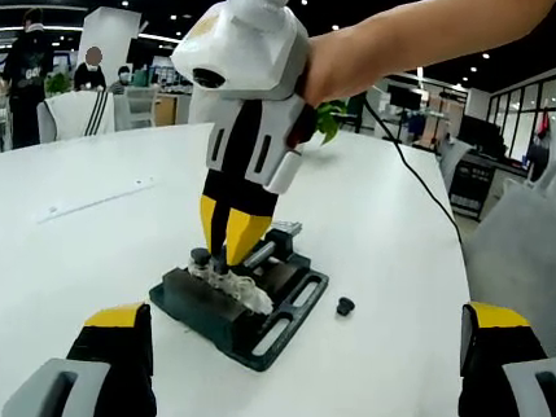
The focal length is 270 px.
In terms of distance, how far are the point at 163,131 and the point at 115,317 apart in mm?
1135

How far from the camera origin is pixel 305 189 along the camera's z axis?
0.630 m

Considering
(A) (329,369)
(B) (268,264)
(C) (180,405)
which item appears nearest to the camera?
(C) (180,405)

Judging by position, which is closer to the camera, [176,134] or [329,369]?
[329,369]

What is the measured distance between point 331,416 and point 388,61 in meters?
0.275

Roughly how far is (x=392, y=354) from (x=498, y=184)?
295.2 centimetres

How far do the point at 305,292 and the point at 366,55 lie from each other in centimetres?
24.4

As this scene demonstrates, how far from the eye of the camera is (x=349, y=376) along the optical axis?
19.8cm

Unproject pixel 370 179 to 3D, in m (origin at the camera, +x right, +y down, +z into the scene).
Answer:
(0.279, -0.088, 0.797)

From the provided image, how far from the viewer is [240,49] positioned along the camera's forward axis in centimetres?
13.7

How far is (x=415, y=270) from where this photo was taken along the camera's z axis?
362 mm

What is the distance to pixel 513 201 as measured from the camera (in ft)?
1.090

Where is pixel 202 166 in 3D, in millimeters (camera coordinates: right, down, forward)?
(-197, -108, 691)

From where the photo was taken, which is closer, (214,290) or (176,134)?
(214,290)

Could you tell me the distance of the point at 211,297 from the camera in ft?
0.695

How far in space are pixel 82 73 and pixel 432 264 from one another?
13.260 ft

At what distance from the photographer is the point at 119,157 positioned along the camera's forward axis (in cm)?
66.4

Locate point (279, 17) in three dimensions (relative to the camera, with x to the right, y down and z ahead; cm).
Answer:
(-0.1, -11.3, 13.4)

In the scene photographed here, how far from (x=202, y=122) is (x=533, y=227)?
5.478ft

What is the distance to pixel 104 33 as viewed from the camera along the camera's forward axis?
3525mm

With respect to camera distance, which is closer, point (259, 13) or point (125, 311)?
point (125, 311)

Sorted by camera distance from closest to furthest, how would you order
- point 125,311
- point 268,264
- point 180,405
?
point 125,311 < point 180,405 < point 268,264

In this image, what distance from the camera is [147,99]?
2586 mm
